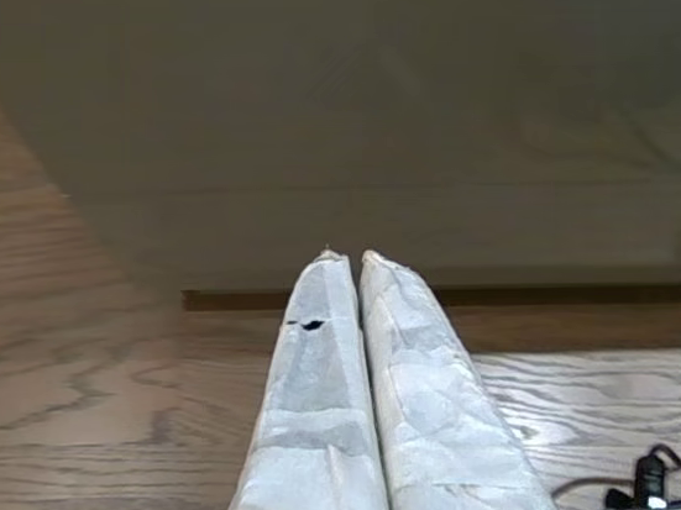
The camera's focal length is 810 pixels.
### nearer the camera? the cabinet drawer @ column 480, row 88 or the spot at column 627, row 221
The cabinet drawer @ column 480, row 88 is closest.

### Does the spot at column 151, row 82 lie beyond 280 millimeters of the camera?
yes

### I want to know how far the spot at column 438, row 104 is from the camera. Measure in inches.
Depth: 20.1 inches.

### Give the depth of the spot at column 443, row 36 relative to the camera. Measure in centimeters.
44.3 centimeters from the camera.

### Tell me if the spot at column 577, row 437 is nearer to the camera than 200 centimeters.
yes

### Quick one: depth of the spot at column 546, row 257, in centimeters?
Approximately 79.6 centimeters.

